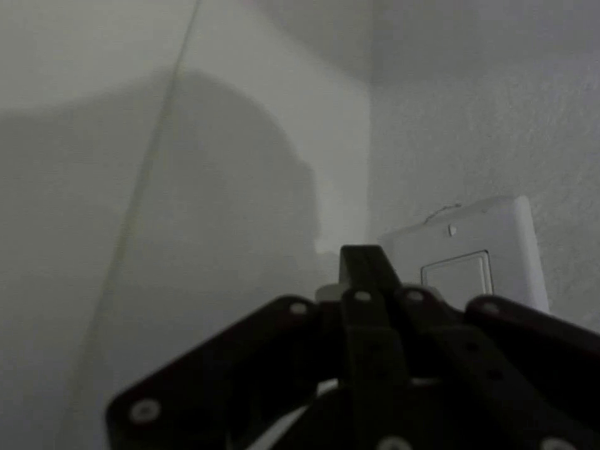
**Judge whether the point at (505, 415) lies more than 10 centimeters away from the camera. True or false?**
False.

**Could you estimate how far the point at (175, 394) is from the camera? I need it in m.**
0.088 meters.

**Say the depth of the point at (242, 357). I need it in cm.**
9.9 centimeters.

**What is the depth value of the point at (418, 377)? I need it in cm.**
10.8 centimeters.

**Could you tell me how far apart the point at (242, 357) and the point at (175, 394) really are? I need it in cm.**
1.7 centimeters.

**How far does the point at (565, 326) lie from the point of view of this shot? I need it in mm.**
115 millimeters.

